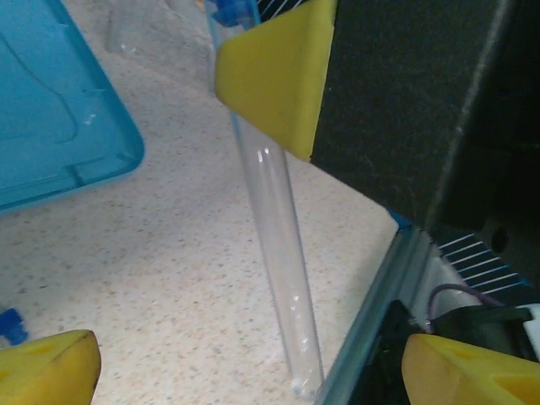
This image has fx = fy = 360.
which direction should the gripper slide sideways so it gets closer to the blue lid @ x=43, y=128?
Left

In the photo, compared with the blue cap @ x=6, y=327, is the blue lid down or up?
Up

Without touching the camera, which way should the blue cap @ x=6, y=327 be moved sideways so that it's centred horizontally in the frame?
Right

